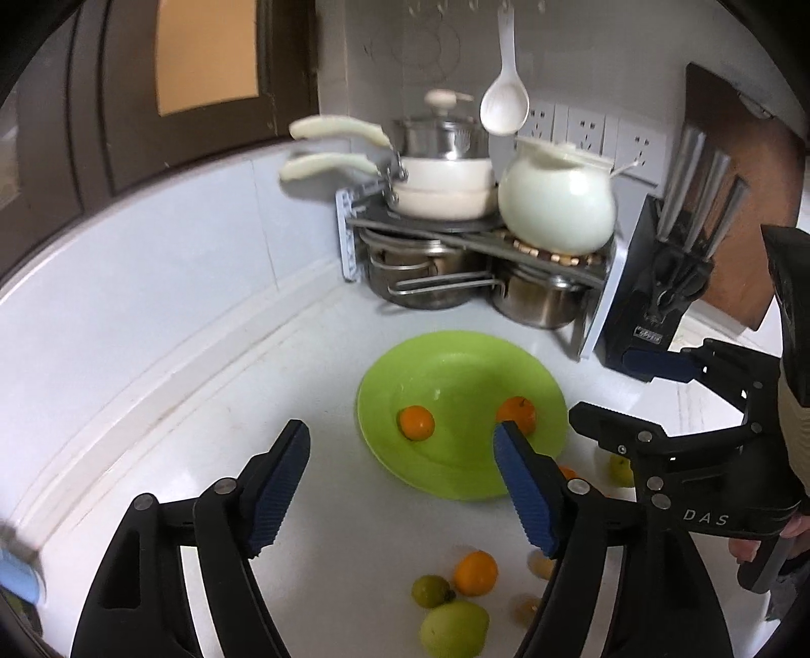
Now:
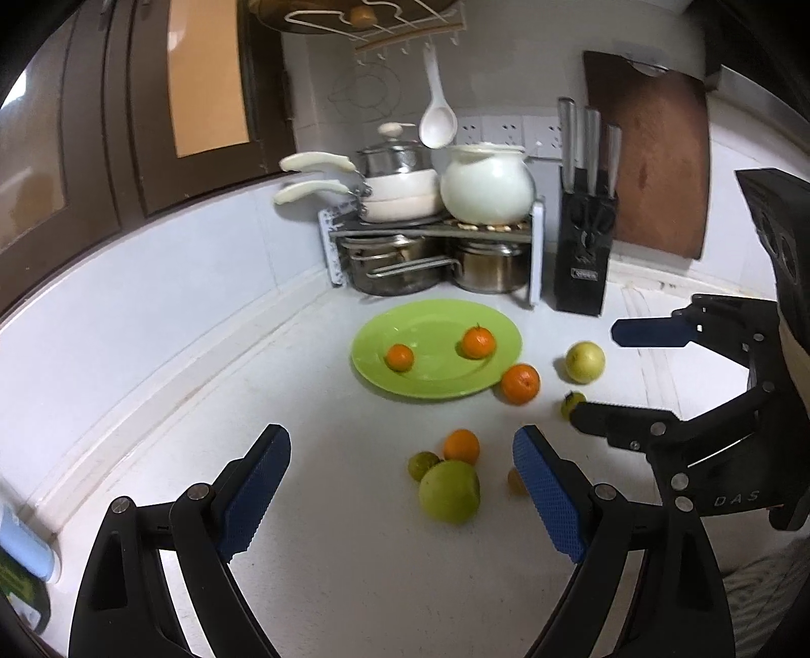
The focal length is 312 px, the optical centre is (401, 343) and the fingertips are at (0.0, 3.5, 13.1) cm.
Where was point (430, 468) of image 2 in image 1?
[437, 604]
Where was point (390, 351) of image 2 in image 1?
[406, 413]
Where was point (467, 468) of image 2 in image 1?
[479, 611]
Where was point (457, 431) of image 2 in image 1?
[474, 553]
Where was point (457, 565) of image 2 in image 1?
out of view
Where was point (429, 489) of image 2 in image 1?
[432, 636]
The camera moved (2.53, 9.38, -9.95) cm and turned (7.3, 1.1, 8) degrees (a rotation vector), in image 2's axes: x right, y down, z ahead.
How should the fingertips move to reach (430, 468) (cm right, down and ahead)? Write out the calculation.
In image 1: (437, 604)
Lens distortion: too large to triangulate
Depth: about 24.5 cm
Right of the camera: about 2.4 cm
Down from the camera: about 10.4 cm
Offset = (right, down, depth) - fingertips = (2.4, 10.4, 24.5) - (0.0, 3.5, 13.1) = (2.4, 6.9, 11.4) cm
Between the fingers? no
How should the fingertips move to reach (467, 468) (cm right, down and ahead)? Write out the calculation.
In image 1: (479, 611)
Lens distortion: too large to triangulate
Depth: about 21.6 cm
Right of the camera: about 4.9 cm
Down from the camera: about 9.3 cm
Offset = (right, down, depth) - fingertips = (4.9, 9.3, 21.6) - (0.0, 3.5, 13.1) = (4.9, 5.8, 8.5) cm
Between the fingers? no
